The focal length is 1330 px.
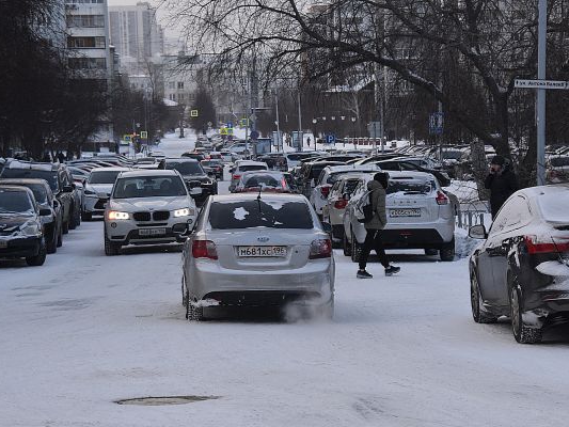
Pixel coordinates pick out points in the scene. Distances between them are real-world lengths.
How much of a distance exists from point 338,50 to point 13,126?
29.6m

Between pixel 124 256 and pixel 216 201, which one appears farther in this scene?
pixel 124 256

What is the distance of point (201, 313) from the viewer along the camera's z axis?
47.1 feet

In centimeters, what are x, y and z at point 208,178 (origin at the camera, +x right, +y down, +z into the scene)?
(-286, -131, 5036)

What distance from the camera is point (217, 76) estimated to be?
33.4m

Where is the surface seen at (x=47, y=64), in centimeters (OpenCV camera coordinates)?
(-842, -529, 4732)

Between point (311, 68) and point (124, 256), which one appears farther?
point (311, 68)

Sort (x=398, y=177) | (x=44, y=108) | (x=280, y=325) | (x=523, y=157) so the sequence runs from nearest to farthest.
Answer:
(x=280, y=325) < (x=398, y=177) < (x=523, y=157) < (x=44, y=108)

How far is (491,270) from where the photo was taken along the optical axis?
43.7ft

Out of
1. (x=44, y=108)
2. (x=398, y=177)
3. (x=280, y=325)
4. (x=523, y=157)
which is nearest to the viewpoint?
(x=280, y=325)

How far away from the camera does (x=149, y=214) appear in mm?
26560

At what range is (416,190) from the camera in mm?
23642

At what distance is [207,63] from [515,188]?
13.2 meters

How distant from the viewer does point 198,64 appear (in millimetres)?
34236

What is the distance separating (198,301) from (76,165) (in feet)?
194

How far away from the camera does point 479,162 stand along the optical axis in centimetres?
3158

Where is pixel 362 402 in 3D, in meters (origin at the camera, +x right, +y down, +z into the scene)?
(0.51, 1.23, 8.65)

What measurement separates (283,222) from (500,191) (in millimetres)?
8618

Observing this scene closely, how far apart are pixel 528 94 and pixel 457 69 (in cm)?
183

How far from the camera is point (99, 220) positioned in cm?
4468

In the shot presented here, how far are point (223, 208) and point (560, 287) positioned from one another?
473 cm

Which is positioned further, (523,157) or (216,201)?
(523,157)

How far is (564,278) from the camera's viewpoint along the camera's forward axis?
11305 millimetres
